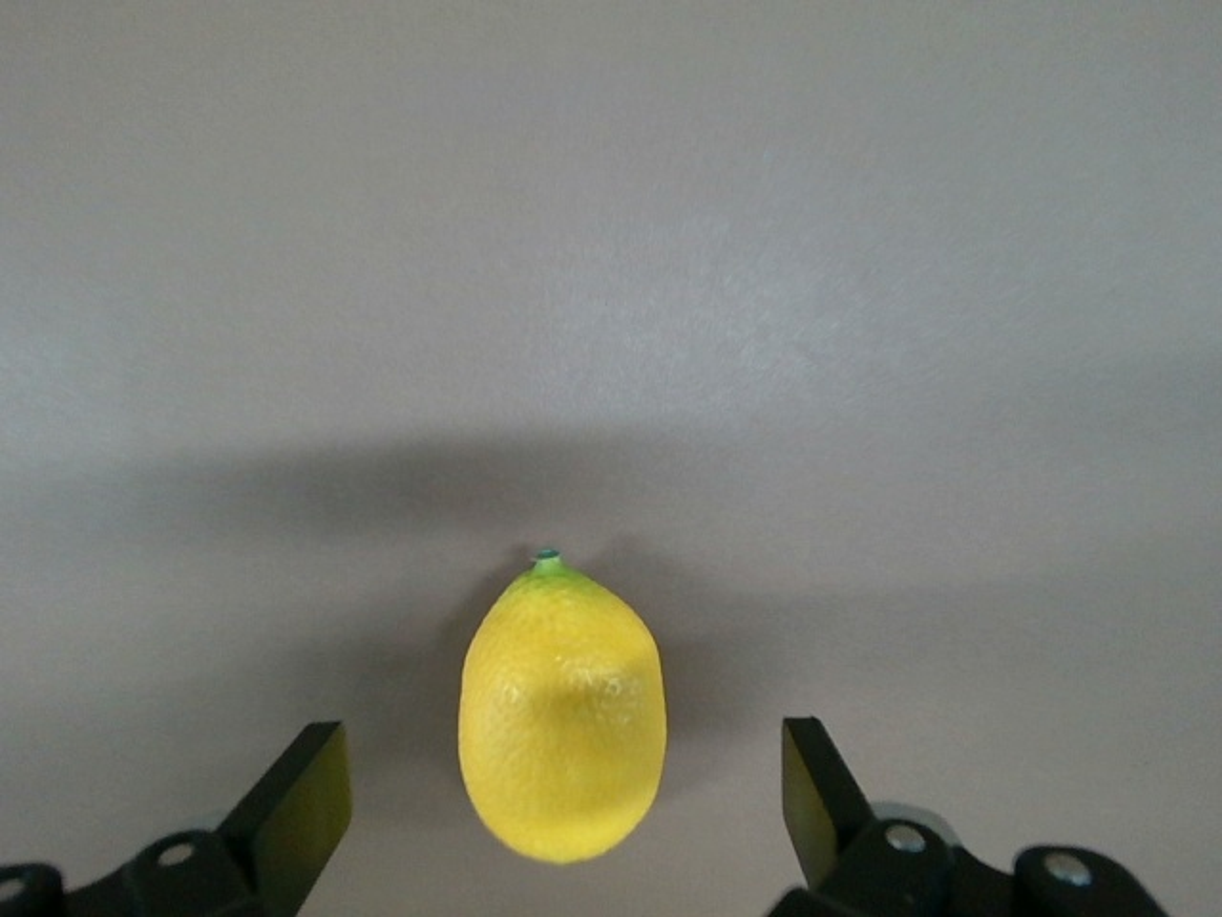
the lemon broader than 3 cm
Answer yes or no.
yes
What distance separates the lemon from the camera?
19.7 cm
